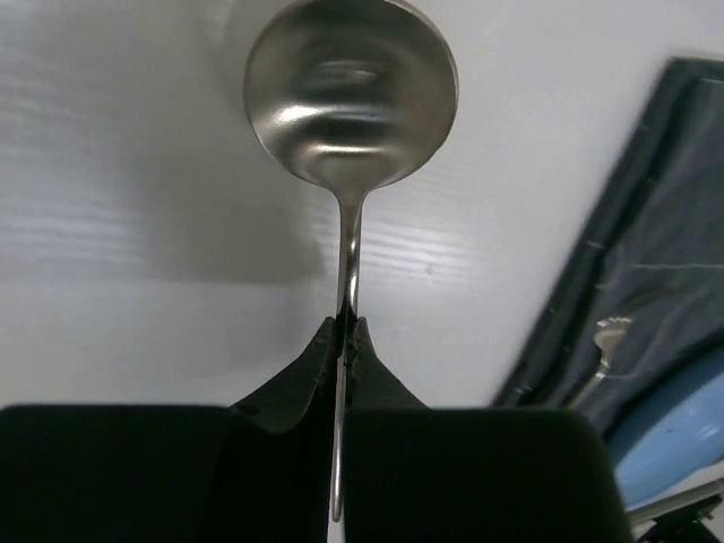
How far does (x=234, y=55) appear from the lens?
4.33 inches

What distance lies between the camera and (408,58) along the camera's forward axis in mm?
103

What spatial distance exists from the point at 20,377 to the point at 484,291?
0.173 metres

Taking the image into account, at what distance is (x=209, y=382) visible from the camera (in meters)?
0.167

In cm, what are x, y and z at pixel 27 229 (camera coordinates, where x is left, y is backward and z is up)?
(8.7, -11.4, 1.2)

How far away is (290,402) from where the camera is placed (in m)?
0.081

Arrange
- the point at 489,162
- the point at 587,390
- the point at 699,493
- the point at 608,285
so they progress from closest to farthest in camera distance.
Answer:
the point at 489,162, the point at 608,285, the point at 587,390, the point at 699,493

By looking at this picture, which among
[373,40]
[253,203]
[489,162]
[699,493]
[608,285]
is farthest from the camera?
[699,493]

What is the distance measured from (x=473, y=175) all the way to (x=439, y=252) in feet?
0.105

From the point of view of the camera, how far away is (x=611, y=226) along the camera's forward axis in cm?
19.2

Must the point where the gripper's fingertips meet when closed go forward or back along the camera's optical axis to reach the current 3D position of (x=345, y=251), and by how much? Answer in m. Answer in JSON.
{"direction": "back", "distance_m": 0.020}

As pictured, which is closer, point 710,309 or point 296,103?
point 296,103

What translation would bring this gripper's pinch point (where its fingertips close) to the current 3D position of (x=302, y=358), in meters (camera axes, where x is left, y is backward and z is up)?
(0.008, 0.041, -0.003)

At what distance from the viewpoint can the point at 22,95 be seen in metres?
0.098

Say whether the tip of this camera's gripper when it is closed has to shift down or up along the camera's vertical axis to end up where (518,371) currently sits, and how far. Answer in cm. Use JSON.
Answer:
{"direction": "down", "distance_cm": 3.5}

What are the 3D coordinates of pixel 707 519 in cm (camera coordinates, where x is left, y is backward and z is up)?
(-53.7, -68.5, -37.9)

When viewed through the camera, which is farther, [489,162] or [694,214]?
[694,214]

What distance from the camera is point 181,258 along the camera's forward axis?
13.5 centimetres

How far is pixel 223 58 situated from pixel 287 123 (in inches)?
0.91

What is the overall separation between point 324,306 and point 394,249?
0.110 feet

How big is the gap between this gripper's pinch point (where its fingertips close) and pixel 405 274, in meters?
0.037

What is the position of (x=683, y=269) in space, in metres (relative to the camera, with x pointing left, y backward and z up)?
(-0.174, -0.238, 0.003)

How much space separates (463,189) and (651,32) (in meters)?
0.083

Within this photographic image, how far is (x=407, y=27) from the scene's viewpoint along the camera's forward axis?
0.100 meters

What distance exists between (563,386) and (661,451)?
0.604 feet

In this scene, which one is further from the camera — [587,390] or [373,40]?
[587,390]

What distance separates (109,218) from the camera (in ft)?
0.395
